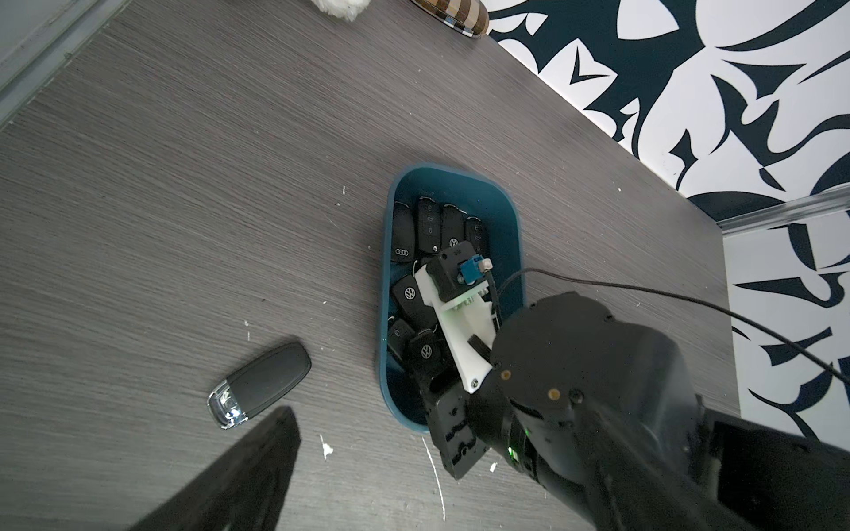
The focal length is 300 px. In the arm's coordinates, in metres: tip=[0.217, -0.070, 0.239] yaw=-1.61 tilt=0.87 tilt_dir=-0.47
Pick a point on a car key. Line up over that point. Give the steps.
Car key: at (267, 379)
Where the gripper would land: (328, 378)
Offset right in the image ≈ -0.053 m
Offset up in the image ≈ 0.002 m
Image right, in the arm's axes = (cos(yaw), sin(yaw)) = (cos(-1.61), sin(-1.61)) = (-0.039, -0.999)
Image up, in the arm's axes = (-sin(yaw), cos(yaw)) = (0.999, -0.039)
Move = offset right × image right + offset up × image up = -0.053 × (-0.039, -0.999) + 0.002 × (0.999, -0.039) = (0.004, 0.053) m
New position = tip + move = (0.217, -0.070) + (0.004, 0.053) = (0.221, -0.017) m
Distance to move = √(0.004² + 0.053²) = 0.053 m
Already lined up (within 0.02 m)? 0.053 ≥ 0.02, so no
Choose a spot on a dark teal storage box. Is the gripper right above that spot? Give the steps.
Dark teal storage box: at (456, 186)
Where the gripper would land: (328, 378)
Offset right in the image ≈ 0.125 m
Offset up in the image ≈ 0.204 m
Image right, in the arm's axes = (cos(yaw), sin(yaw)) = (cos(-1.61), sin(-1.61)) = (-0.039, -0.999)
Image up, in the arm's axes = (-sin(yaw), cos(yaw)) = (0.999, -0.039)
Move = offset right × image right + offset up × image up = 0.125 × (-0.039, -0.999) + 0.204 × (0.999, -0.039) = (0.199, -0.133) m
New position = tip + move = (0.217, -0.070) + (0.199, -0.133) = (0.416, -0.203) m
Distance to move = √(0.199² + (-0.133)²) = 0.239 m
Lined up (within 0.02 m)? 0.239 ≥ 0.02, so no
